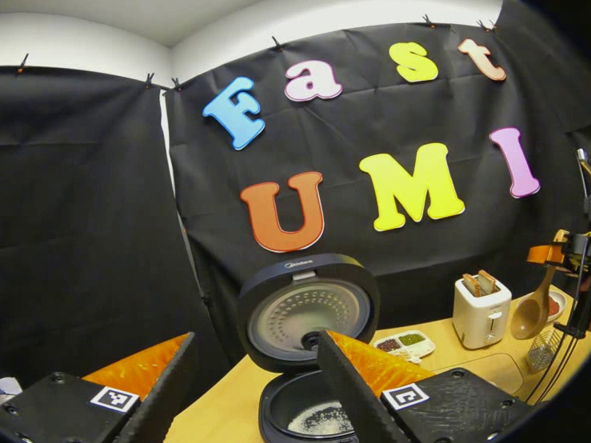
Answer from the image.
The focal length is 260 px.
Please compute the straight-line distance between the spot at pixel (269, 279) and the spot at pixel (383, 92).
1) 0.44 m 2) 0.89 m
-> 2) 0.89 m
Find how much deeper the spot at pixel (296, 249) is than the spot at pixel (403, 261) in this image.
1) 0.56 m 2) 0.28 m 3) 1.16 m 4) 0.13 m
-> 4) 0.13 m
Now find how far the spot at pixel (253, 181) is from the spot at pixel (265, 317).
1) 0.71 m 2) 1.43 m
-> 1) 0.71 m
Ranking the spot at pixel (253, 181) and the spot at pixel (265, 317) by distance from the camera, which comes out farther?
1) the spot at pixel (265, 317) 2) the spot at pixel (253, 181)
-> 2) the spot at pixel (253, 181)
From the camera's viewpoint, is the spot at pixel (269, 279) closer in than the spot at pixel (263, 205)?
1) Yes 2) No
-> 1) Yes
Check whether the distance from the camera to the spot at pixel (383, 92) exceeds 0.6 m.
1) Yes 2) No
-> 1) Yes
